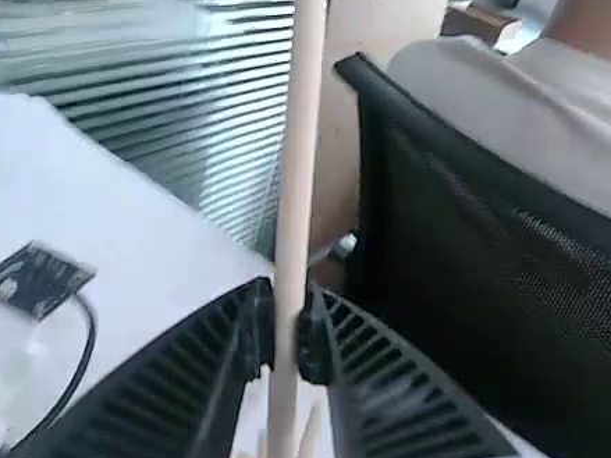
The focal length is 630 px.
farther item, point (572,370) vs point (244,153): point (244,153)
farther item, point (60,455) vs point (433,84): point (433,84)
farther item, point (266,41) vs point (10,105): point (266,41)
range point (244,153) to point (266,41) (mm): 210
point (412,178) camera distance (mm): 554
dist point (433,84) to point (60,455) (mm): 519
